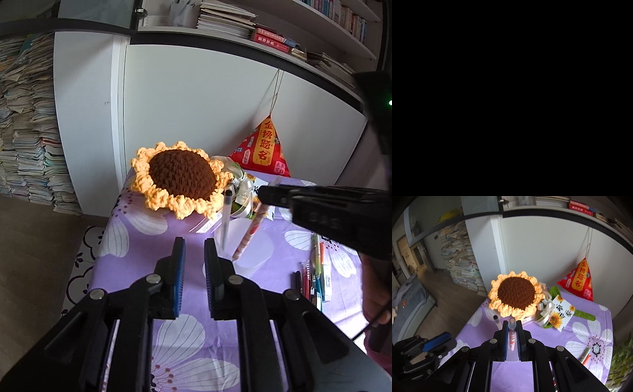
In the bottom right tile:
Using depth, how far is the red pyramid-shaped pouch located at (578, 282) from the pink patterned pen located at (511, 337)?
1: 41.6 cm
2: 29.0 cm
1

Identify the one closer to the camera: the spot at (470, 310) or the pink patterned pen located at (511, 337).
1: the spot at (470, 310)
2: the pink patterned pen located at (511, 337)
2

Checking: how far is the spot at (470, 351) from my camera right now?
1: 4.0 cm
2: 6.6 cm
2

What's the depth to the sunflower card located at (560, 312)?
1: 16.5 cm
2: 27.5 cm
2

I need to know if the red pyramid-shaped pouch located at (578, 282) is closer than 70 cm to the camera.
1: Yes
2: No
1

